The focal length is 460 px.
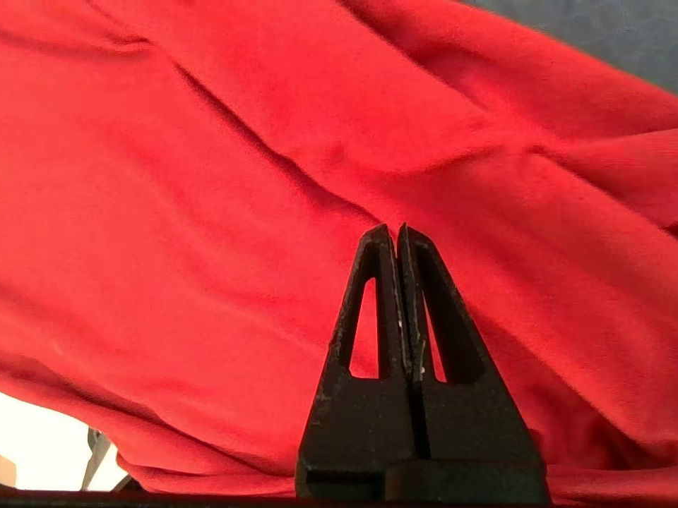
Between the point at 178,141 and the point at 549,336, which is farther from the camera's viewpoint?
the point at 178,141

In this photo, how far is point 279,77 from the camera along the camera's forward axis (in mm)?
134

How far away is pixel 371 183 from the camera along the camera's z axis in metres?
0.131

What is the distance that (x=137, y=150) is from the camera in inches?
6.25

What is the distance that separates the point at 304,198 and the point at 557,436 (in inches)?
4.04

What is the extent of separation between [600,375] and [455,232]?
5.3 centimetres

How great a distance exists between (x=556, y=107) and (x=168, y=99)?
0.120 meters

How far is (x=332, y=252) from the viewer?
0.462 feet

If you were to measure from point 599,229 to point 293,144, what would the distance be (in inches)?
3.35

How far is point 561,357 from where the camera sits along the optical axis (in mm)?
119

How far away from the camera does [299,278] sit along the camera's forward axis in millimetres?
147

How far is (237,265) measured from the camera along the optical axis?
15.5cm

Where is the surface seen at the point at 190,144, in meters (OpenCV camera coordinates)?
(-0.049, -0.037, 0.153)

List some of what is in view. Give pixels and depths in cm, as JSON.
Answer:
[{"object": "red cloth", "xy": [182, 212], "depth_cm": 15.7}]

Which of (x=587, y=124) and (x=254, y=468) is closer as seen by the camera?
(x=587, y=124)

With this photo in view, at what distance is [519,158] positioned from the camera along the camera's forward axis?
11.0 cm

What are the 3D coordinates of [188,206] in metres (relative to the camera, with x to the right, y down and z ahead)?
(-0.051, -0.016, 0.156)

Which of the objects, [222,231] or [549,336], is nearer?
[549,336]
